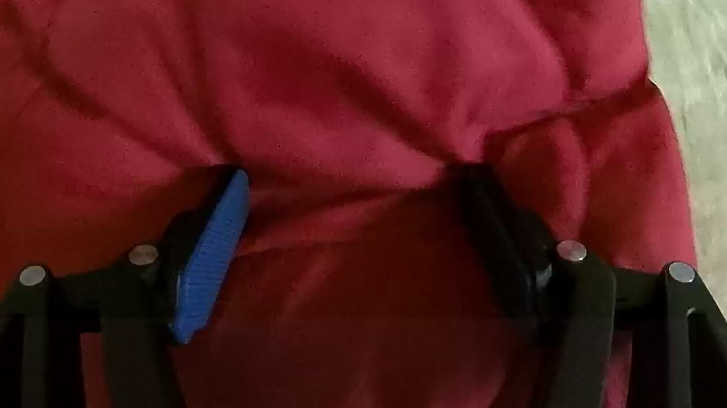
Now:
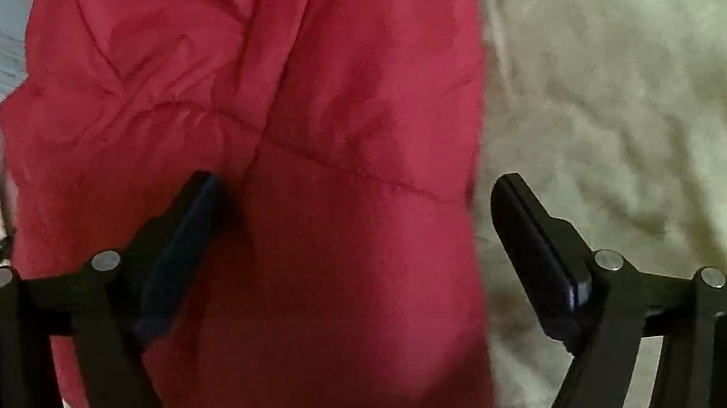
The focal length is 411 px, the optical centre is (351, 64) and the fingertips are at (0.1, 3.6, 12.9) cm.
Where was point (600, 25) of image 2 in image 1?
[715, 245]
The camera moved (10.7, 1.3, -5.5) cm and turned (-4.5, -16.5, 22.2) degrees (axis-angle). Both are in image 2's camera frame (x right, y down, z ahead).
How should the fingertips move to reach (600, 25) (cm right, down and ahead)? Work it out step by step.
Match in image 1: (715, 245)
Lens distortion: too large to triangulate
Depth by eye ≈ 11.2 cm
Right of the camera ≈ 7.8 cm
Down from the camera ≈ -1.2 cm
From the fingertips = (right, down, depth) - fingertips = (7.8, -1.2, 11.2) - (0.1, 3.6, 12.9) = (7.7, -4.8, -1.7) cm
Between the fingers? no
